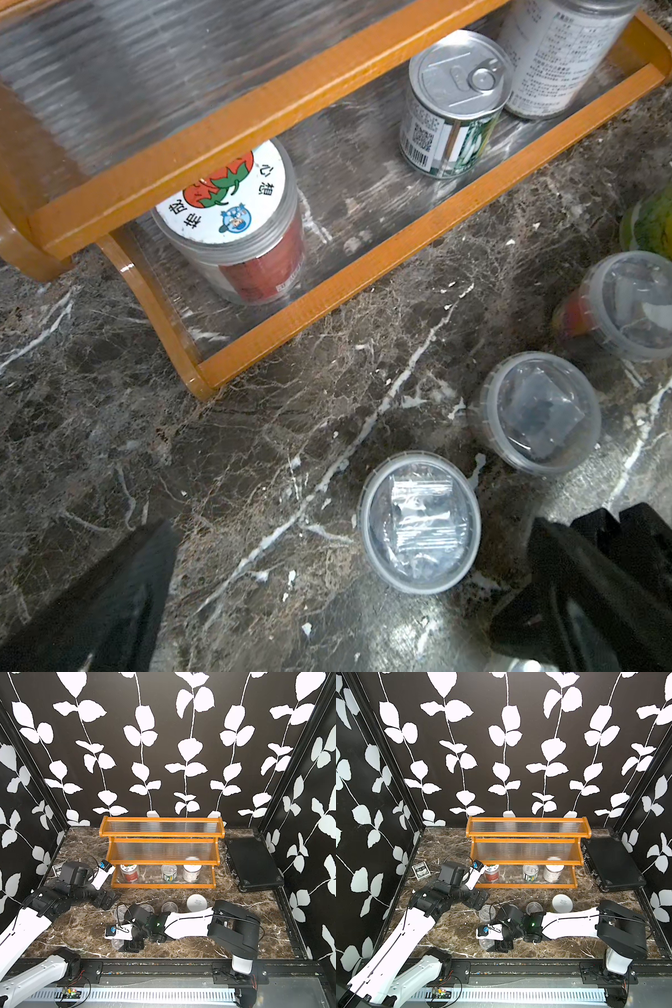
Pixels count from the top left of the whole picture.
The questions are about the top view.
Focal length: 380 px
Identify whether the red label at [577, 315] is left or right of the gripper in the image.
right
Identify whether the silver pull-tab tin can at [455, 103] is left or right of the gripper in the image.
right
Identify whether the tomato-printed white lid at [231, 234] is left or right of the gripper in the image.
left
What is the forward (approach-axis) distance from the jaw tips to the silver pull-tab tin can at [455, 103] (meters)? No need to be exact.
approximately 0.24 m
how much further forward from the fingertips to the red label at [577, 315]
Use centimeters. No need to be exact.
approximately 17 cm
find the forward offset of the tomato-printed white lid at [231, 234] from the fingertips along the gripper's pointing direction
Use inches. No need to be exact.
approximately 6 in
